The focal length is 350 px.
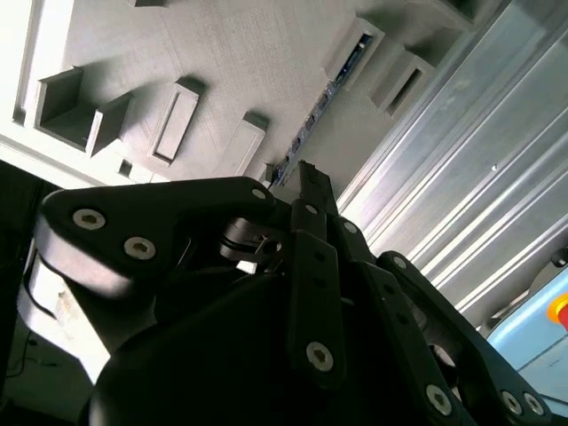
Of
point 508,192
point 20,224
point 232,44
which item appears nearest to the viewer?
point 232,44

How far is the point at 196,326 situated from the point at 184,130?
187 mm

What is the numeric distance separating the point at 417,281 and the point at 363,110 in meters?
0.145

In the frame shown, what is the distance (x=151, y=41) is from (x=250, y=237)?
164 millimetres

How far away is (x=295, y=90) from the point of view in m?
0.225

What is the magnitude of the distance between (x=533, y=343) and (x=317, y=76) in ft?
0.915

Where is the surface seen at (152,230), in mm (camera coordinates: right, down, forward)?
(-30, 5, 82)

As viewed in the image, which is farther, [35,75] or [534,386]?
[534,386]

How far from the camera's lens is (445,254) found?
0.296 meters

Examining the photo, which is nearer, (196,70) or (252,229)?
(252,229)

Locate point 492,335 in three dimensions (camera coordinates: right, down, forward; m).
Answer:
(0.176, 0.105, 0.293)

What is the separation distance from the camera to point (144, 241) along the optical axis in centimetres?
7.8

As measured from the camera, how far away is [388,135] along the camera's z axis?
0.243m

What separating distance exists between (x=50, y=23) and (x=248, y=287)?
23.2cm

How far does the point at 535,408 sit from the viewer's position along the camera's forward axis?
0.084 metres

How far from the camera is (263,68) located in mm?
219

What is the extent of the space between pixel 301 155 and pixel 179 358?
20.1cm

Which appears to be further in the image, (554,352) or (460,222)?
(554,352)

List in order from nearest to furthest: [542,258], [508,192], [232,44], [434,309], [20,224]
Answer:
1. [434,309]
2. [232,44]
3. [508,192]
4. [542,258]
5. [20,224]

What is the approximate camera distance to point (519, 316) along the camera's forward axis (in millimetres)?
278

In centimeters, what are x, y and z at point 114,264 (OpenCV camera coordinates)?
(-3.3, 1.1, 6.9)

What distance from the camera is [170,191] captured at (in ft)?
0.320

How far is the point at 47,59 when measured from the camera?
0.746ft
